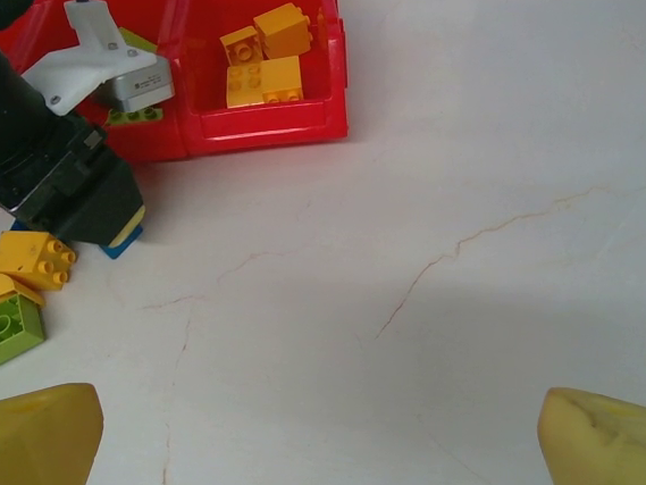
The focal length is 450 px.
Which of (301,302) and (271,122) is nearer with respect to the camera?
(301,302)

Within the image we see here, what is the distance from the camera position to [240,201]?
335mm

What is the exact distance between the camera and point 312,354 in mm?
270

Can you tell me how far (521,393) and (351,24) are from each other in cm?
35.3

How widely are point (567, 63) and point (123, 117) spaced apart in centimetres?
35.6

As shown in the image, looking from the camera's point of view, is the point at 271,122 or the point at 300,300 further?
the point at 271,122

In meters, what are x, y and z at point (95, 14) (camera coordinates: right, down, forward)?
(-0.136, -0.137, 0.264)

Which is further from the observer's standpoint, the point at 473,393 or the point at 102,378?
the point at 102,378

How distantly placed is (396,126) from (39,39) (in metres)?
0.288

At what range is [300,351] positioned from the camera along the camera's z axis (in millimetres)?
272

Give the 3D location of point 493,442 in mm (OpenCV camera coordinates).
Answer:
(90, 106, 235)

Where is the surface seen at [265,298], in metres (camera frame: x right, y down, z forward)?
(-0.038, 0.037, 0.293)

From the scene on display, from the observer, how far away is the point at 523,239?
293 mm

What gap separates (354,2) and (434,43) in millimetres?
100

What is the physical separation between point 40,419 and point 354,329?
0.213 metres

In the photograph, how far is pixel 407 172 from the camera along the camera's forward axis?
1.087 feet

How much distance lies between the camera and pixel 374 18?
0.427m

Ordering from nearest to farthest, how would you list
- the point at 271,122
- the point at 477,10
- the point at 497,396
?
the point at 497,396 → the point at 271,122 → the point at 477,10

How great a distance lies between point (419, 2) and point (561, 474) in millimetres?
444

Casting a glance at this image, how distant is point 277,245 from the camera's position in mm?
312

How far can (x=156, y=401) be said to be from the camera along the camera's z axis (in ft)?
0.873

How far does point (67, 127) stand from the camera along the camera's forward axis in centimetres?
24.6

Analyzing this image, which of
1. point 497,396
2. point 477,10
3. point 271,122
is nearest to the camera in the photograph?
point 497,396
